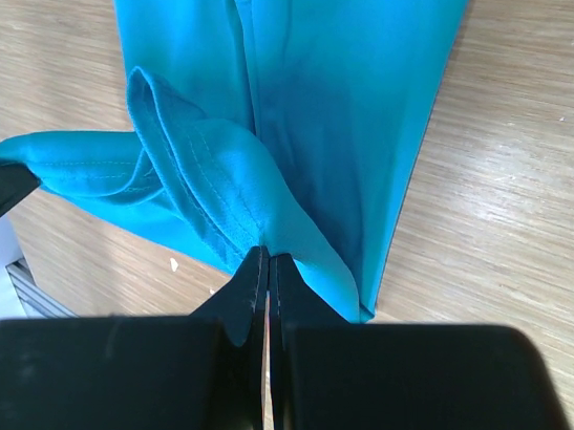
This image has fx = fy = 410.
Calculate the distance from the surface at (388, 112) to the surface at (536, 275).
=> approx 11.0 centimetres
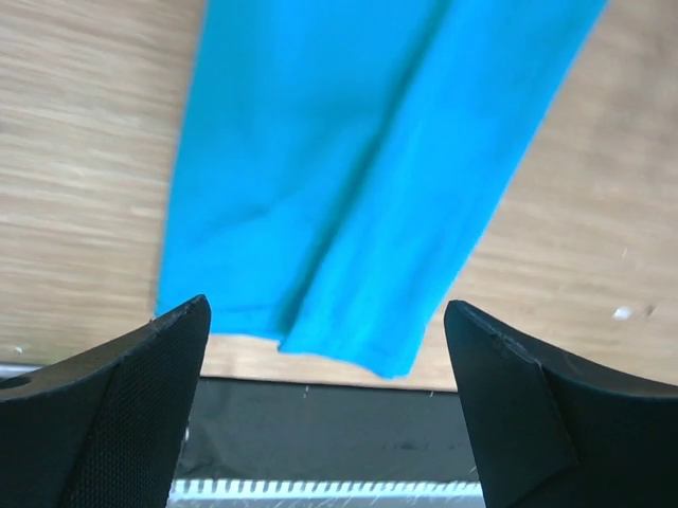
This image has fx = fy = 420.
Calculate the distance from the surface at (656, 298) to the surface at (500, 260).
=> approx 16.4 centimetres
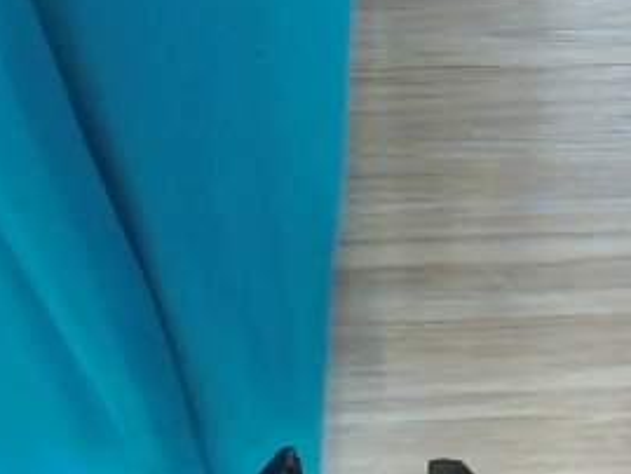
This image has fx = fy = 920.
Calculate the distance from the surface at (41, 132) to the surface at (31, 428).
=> approx 5.4 centimetres
